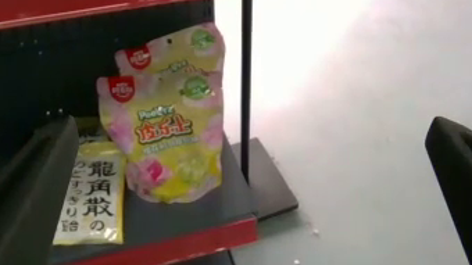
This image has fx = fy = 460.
I'd like to know the width of the yellow packet at (158, 108). I need it in inches. No need to be exact. Reply in plain English.
6 in

What's the depth to the yellow packet at (158, 108)? I need it in inches. No need to be exact. Reply in plain English.
Maybe 25 in.

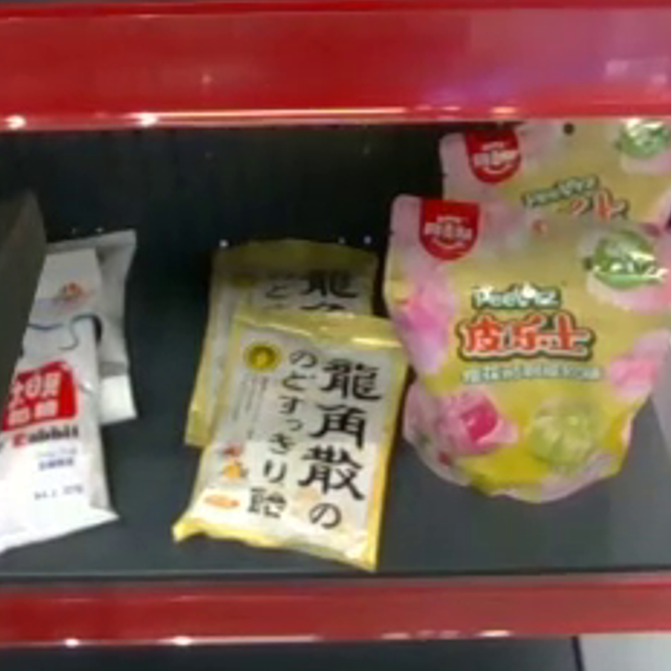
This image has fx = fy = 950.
What's the depth to the yellow packet at (296, 455)? I need it in inches. No need to be exact. Reply in plain English.
Maybe 25 in.

